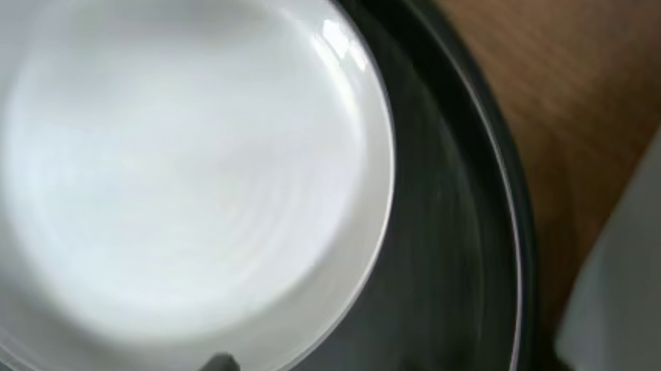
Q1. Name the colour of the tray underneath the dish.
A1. Black

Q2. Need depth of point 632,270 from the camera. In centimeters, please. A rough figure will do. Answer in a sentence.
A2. Its depth is about 20 cm.

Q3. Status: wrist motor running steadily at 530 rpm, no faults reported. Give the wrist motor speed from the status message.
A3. 530 rpm

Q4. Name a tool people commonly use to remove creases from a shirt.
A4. An iron

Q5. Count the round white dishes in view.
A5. One

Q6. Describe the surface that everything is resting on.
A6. It looks like a brown wooden surface, such as a tabletop.

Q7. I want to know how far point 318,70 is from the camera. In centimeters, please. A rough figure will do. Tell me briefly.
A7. Looks like 22 cm.

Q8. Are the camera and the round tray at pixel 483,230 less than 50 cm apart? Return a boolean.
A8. True

